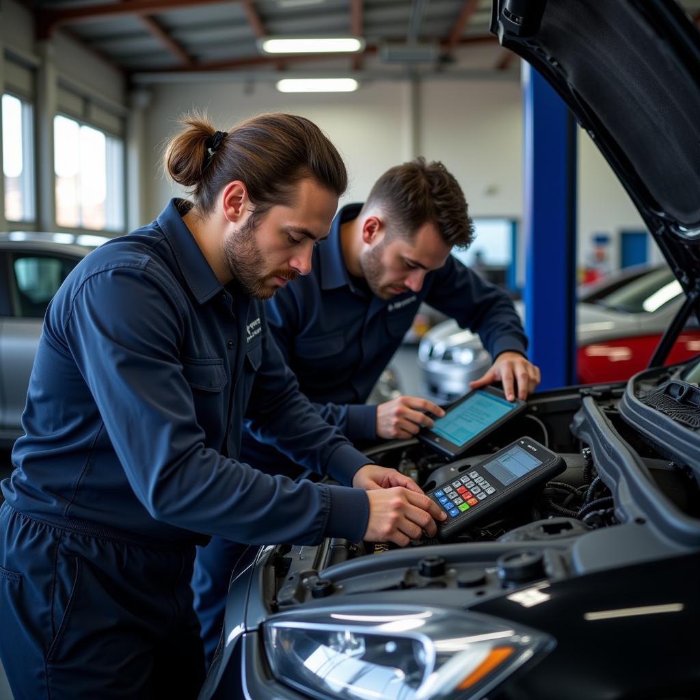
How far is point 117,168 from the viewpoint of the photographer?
478 inches

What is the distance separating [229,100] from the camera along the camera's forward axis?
41.4 ft

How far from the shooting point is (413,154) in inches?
496

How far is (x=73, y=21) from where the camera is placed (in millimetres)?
9008

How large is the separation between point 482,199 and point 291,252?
40.3 ft

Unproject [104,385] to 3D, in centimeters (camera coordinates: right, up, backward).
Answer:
(-36, -5, -107)

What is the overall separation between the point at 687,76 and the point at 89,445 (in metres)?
1.19

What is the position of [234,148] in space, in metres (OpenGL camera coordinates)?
(-0.20, 0.36, -1.29)

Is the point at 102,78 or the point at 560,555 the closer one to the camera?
the point at 560,555

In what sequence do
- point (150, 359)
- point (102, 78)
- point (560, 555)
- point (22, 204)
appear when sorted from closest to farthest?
1. point (560, 555)
2. point (150, 359)
3. point (22, 204)
4. point (102, 78)

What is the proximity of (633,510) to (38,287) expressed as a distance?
3.83 meters

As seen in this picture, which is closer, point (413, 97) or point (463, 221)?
point (463, 221)

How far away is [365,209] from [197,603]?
1.15m

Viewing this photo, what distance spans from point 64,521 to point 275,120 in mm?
784

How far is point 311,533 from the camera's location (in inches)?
44.5

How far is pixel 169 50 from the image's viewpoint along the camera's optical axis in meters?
11.2

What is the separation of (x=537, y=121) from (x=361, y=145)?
32.5 ft

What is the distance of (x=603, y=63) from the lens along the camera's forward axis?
4.77 ft

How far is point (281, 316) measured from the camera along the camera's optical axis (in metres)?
1.94

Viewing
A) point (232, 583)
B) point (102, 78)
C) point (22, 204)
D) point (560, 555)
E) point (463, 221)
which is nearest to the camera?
point (560, 555)

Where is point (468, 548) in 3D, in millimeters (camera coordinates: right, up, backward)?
(160, -268, -985)

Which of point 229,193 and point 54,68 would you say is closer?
point 229,193

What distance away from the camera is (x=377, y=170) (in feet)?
42.0
